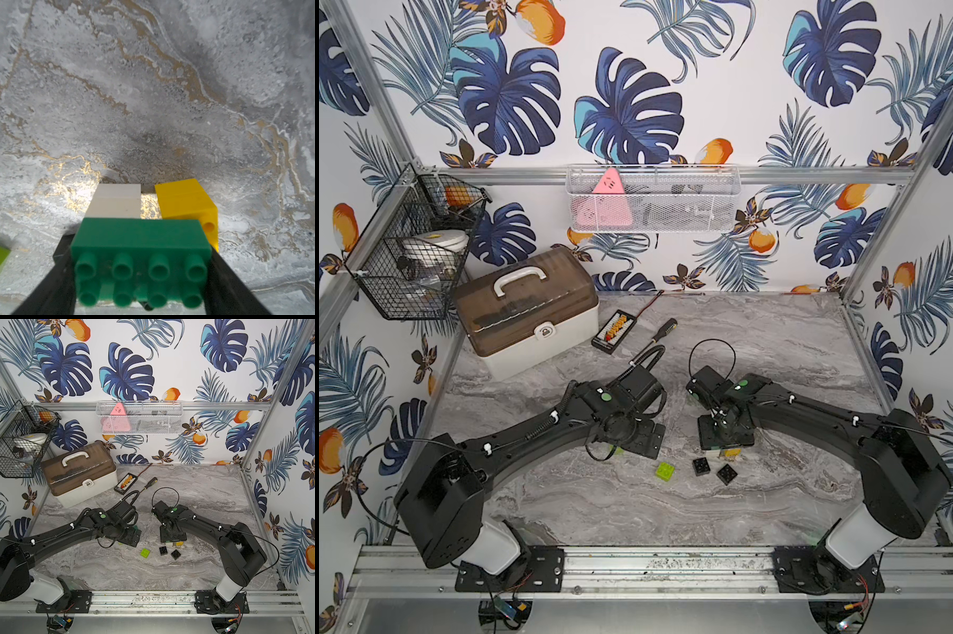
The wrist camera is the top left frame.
- Quick check: how far is the dark-green brick near <140, 240> from the bench near <169, 81>? Tell me briefly.
- About 90 mm, straight-line.
- Report the depth difference of the spot at <145, 126> with respect to the dark-green brick near <140, 240>. Tell me briefly.
- 44 mm.
- Estimate how far the spot at <0, 203> lies from the spot at <145, 126> in the physical scene. Tell me briefly.
- roughly 121 mm
- So how far away from us is the spot at <103, 126> in this picture? Answer in a sentence.
- The camera is 118 mm from the spot at <103, 126>.
- Tell me the distance from the viewpoint to the bench near <169, 81>. Tell me briefly.
- Roughly 116 mm from the viewpoint.
- How far apart are the spot at <103, 126> and the spot at <233, 129> in real space, point to point? Answer in a sentence.
- I'd say 92 mm.
